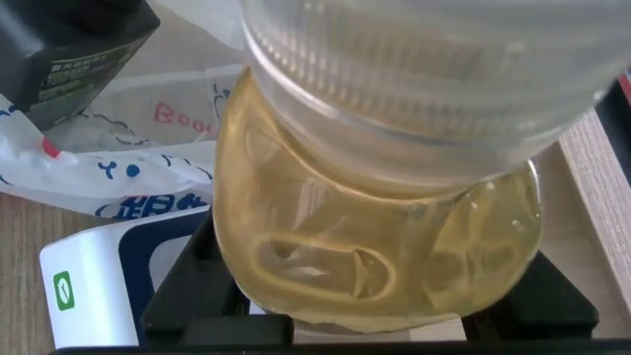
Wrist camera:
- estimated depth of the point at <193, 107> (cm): 27
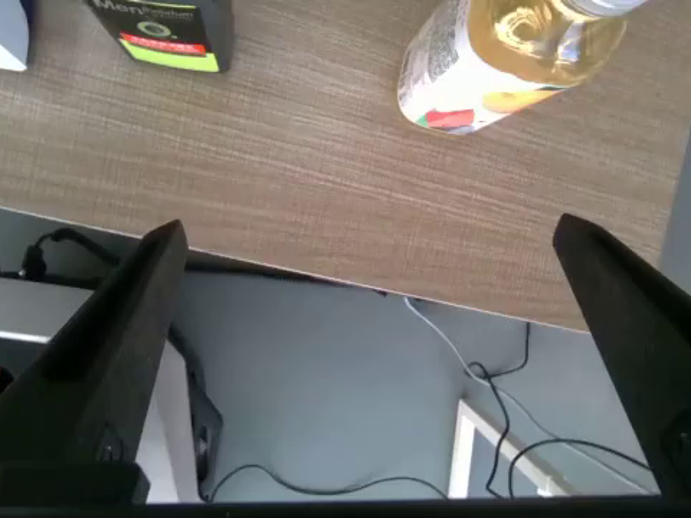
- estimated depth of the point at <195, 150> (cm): 29
